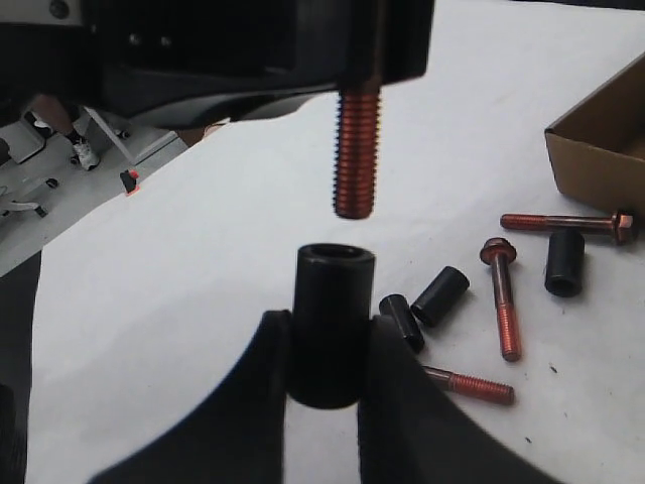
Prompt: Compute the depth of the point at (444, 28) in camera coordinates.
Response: about 577 mm

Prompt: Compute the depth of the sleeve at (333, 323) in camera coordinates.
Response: about 108 mm

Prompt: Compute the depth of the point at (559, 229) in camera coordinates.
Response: about 296 mm

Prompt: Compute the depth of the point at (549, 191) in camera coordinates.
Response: about 326 mm

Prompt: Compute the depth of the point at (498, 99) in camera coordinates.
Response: about 427 mm

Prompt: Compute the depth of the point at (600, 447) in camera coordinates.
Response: about 210 mm

